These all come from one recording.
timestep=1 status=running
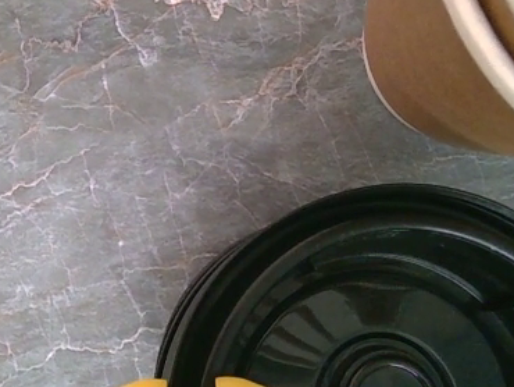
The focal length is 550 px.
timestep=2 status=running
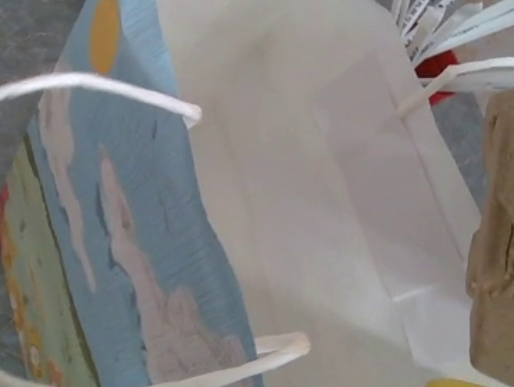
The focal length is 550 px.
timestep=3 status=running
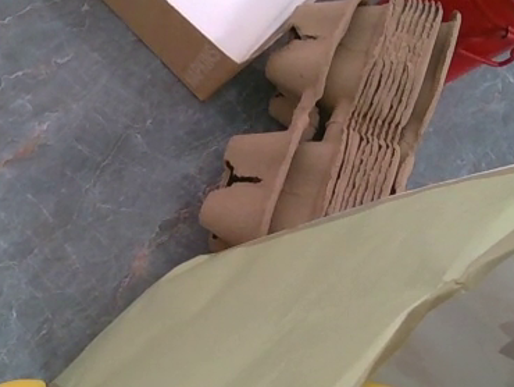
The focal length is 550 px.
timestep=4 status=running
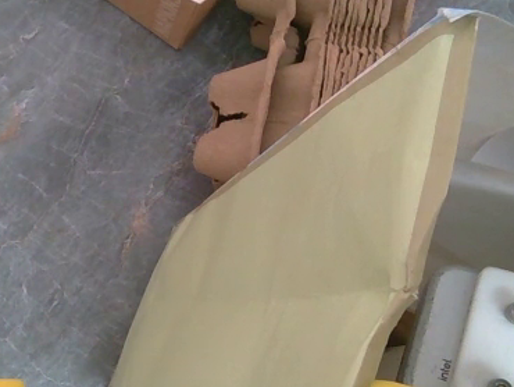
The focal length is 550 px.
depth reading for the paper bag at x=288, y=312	125 mm
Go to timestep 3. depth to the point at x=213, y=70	350 mm
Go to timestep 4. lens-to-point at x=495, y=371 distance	144 mm
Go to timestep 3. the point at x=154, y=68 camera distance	375 mm
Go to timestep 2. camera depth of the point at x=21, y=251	312 mm
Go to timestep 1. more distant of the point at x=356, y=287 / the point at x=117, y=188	the point at x=117, y=188
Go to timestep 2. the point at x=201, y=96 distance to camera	315 mm
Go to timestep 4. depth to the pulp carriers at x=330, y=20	315 mm
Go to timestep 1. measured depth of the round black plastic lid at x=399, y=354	118 mm
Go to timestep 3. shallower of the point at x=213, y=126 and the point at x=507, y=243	the point at x=507, y=243
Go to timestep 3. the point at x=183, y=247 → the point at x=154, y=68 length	125 mm
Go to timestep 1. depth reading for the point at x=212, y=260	162 mm
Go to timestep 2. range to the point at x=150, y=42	166 mm
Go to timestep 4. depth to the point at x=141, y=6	348 mm
